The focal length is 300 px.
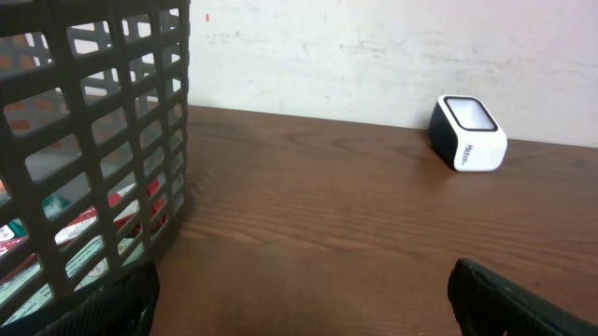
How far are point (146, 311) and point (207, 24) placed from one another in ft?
1.81

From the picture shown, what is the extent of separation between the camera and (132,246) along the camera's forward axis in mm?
225

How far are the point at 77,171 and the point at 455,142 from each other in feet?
1.52

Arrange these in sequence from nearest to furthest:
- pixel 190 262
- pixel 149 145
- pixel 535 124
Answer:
pixel 149 145, pixel 190 262, pixel 535 124

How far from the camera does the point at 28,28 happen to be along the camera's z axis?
0.11 metres

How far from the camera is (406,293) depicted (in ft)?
0.93

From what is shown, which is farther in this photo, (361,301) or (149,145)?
(361,301)

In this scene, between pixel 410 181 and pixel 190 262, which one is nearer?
pixel 190 262

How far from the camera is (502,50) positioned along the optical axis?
20.32 inches

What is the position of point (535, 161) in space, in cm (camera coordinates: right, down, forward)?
(41.0, -1.1, 52.5)

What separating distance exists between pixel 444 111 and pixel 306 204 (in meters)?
0.28

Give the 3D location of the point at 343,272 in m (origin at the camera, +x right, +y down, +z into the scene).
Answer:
(0.041, 0.102, 0.299)

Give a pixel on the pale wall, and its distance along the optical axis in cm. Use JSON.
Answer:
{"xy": [374, 56], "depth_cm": 53.8}

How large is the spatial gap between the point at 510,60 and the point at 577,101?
163 mm

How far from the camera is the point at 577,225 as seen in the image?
0.39 meters

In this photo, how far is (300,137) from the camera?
0.53 meters

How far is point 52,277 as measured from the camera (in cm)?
15.4

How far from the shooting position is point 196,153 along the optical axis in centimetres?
46.1
